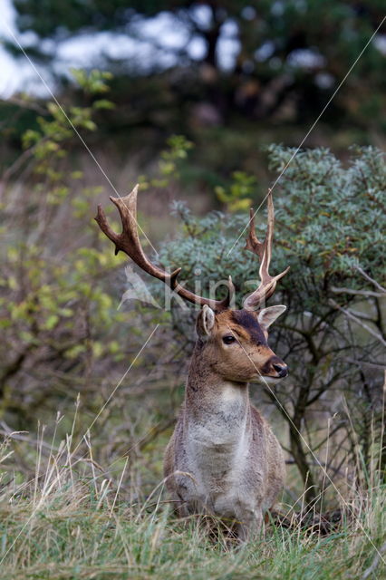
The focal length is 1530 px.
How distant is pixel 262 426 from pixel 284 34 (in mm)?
24359

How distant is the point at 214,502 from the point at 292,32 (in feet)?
83.8

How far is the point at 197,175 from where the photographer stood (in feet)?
113

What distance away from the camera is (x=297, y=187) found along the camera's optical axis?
11.7 m

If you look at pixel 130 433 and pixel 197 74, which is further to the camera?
pixel 197 74

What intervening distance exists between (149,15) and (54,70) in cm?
321

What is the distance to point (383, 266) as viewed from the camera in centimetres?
1104

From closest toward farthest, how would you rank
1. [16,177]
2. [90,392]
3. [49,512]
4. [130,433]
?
[49,512]
[130,433]
[90,392]
[16,177]

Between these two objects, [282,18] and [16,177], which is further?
[282,18]

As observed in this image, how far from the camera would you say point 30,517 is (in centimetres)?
729

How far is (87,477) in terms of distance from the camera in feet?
29.3

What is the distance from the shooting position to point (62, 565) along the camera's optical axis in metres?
6.68

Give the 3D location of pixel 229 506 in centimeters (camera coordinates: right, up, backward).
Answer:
(22, -131, -926)

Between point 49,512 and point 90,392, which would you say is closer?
point 49,512

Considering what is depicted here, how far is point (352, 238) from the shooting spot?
1092 cm

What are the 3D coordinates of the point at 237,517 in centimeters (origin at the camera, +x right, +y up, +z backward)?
(27, -138, -933)

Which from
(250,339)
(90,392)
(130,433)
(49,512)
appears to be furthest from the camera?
(90,392)

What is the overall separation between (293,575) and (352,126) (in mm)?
30461

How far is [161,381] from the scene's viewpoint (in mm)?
16625

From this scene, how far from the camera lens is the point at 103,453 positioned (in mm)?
14219

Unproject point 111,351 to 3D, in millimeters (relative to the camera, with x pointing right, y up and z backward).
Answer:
(-830, -626, -15656)

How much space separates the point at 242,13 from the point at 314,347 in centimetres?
2364

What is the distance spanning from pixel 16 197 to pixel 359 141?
16824 millimetres
